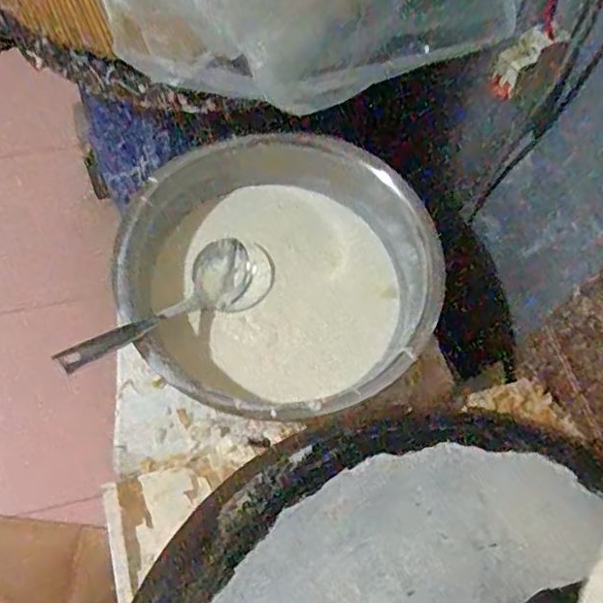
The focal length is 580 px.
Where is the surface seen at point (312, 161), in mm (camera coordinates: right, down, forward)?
(14, -194, 822)

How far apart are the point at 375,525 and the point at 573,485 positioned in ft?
0.561

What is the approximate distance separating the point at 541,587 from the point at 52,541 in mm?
980

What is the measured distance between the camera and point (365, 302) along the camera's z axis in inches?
31.35

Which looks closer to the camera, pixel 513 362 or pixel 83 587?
pixel 513 362

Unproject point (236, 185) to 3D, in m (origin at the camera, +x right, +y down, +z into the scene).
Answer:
(-0.093, -0.162, 0.827)

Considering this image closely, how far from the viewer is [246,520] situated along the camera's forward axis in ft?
1.477

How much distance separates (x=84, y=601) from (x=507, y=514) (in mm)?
907

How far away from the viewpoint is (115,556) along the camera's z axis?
0.687 metres

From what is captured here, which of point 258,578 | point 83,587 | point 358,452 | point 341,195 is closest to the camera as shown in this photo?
point 258,578

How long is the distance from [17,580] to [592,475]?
1.046 meters

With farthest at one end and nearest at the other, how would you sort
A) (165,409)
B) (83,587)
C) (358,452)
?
(83,587), (165,409), (358,452)

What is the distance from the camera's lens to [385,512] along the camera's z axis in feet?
1.509

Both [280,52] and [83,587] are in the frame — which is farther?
[83,587]

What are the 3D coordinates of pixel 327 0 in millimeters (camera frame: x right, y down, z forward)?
(32, -377, 752)

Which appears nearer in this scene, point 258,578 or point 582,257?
point 258,578

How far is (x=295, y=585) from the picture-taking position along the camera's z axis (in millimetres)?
430

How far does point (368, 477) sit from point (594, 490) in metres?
0.188

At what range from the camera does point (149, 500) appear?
2.300 ft

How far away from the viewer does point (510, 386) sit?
0.838 m

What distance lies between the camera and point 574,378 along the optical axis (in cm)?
77.4

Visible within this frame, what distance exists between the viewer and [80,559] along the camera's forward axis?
1.089m

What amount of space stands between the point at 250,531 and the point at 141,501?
1.001 feet
